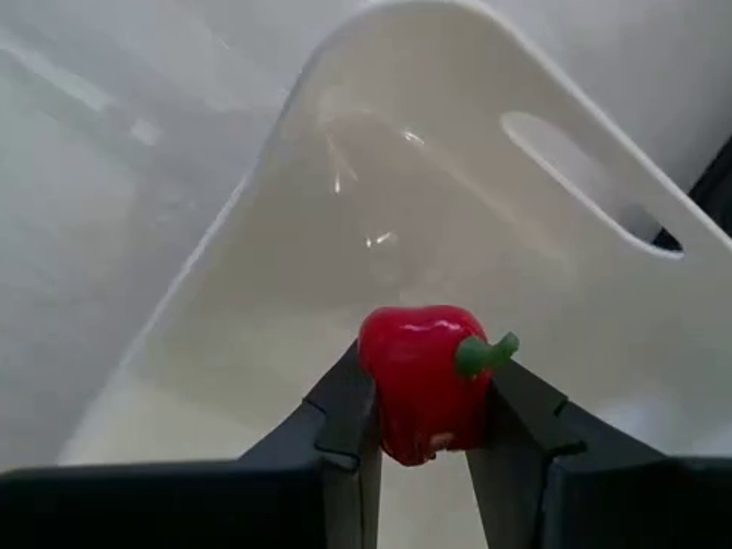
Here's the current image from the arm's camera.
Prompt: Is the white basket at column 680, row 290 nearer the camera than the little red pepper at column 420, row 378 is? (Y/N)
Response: N.

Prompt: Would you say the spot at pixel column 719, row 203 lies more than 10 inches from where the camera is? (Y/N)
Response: N.

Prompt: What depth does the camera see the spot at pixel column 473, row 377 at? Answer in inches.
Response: 3.3 inches.

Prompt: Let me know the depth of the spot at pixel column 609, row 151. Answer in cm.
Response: 17.8 centimeters.

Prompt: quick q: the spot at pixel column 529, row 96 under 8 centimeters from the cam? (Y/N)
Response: N.

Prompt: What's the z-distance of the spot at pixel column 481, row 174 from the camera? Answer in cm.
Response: 17.1 centimeters.

